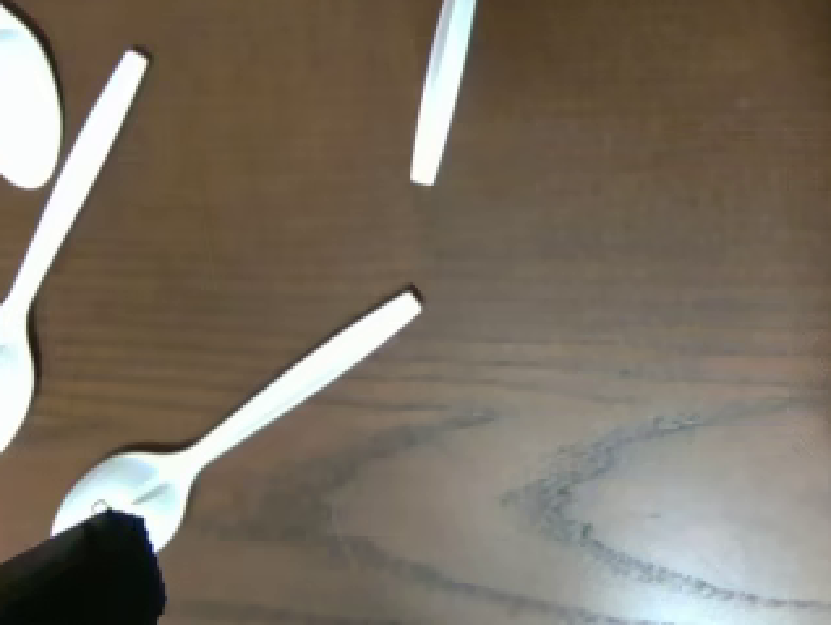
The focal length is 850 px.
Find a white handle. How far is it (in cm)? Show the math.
Location: (103, 124)
Edge pixels: (12, 304), (139, 52)
Size in pixels = sqrt((139 - 12)^2 + (304 - 52)^2) = 282 px
Real size: about 10.2 cm
Depth = focal length * real size / size in pixels = 850 * 10.2 / 282 = 30.7 cm
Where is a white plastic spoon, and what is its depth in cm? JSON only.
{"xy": [3, 84], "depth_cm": 29.6}
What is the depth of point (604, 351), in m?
0.290
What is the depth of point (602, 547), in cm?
29.5
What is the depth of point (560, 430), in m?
0.293
